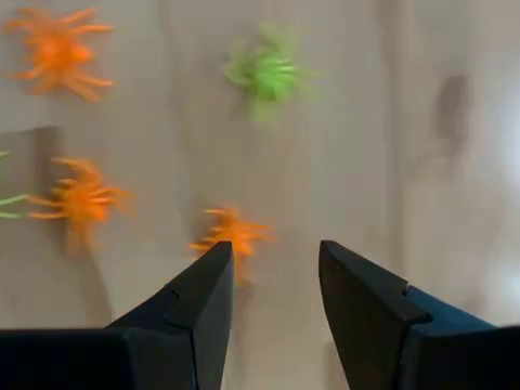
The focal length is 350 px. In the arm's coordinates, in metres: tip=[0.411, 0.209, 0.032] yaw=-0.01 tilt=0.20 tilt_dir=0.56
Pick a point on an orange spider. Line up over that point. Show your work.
Orange spider: at (233, 230)
Going straight down, the gripper lands at: (259, 218)
Error right in the image ≈ -0.010 m
Error up in the image ≈ -0.004 m
Image right, in the arm's axes = (cos(yaw), sin(yaw)) = (cos(-0.01), sin(-0.01)) = (1.000, -0.010)
Image up, in the arm's axes = (-sin(yaw), cos(yaw)) = (0.010, 1.000)
Move = error right × image right + error up × image up = -0.010 × (1.000, -0.010) + (-0.004) × (0.010, 1.000) = (-0.010, -0.004) m
New position = tip + move = (0.411, 0.209) + (-0.010, -0.004) = (0.401, 0.205) m
Length of the move = √((-0.010)² + (-0.004)²) = 0.011 m
Lined up before the move (within 0.02 m)? 0.011 < 0.02, so yes
